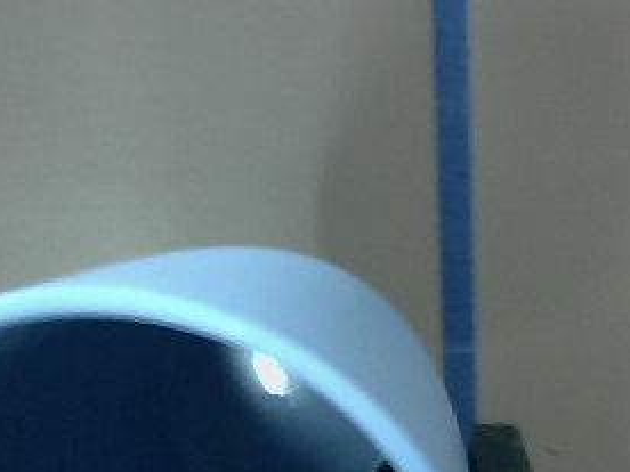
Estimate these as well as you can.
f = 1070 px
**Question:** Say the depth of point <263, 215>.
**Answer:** 30 cm.

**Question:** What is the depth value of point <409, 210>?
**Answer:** 30 cm.

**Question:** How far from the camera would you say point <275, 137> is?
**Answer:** 30 cm.

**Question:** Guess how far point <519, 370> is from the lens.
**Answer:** 30 cm.

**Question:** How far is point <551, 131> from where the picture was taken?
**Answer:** 29 cm.

